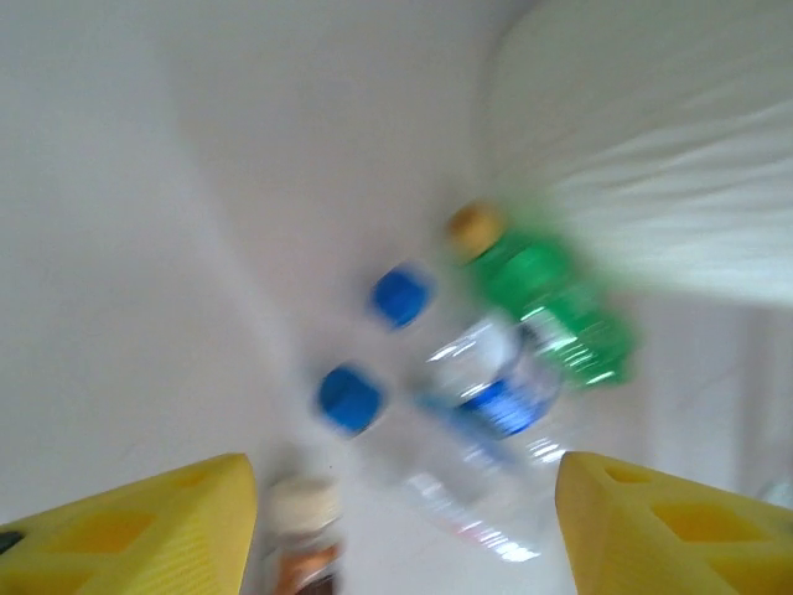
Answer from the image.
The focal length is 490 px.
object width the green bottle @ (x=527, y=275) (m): 0.05
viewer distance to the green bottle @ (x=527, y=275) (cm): 28
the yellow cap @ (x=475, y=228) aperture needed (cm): 3
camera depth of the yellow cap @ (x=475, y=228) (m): 0.27
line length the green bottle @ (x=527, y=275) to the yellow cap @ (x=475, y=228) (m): 0.04
